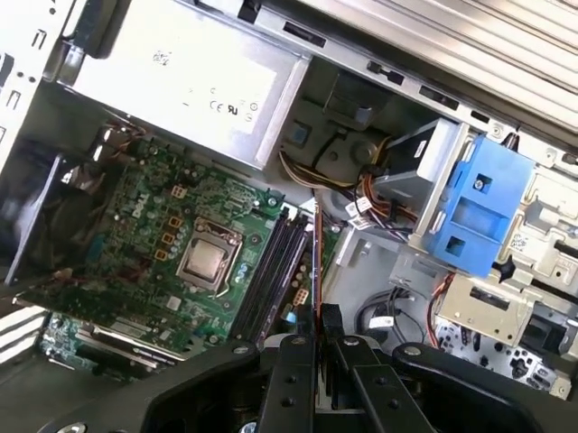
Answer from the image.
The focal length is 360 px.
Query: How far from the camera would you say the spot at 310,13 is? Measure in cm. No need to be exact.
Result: 21 cm
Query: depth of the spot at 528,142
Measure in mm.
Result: 228 mm
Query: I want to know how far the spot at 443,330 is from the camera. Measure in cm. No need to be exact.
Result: 39 cm
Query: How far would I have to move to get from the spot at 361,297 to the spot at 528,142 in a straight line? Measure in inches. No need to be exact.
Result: 9 in
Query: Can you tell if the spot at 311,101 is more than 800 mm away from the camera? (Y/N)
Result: N
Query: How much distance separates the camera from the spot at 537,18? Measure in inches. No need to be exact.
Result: 8 in
